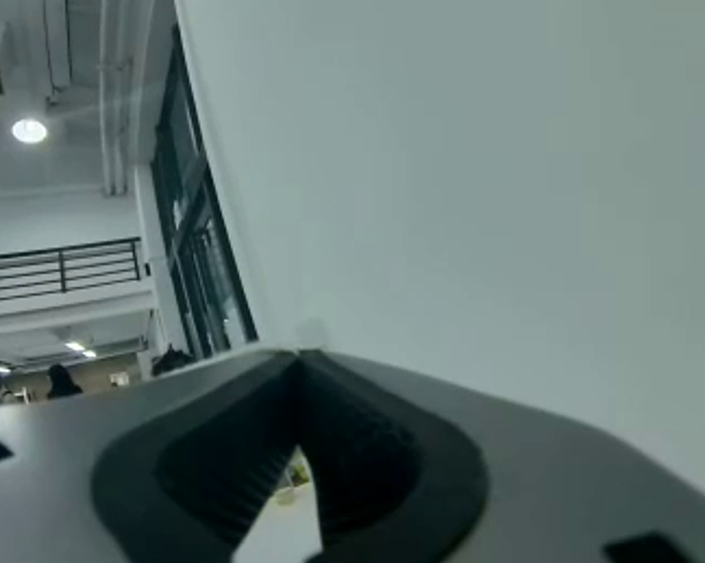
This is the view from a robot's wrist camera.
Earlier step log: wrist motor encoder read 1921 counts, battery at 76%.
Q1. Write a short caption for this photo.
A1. Gripper view beside a pale wall indoors

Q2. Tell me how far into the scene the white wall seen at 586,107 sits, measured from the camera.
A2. The depth is 0.34m.

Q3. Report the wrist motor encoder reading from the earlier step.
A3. The wrist motor encoder read 1921 counts.

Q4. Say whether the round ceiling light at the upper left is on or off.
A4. On

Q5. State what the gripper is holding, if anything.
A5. The gripper doesn't appear to be holding anything.

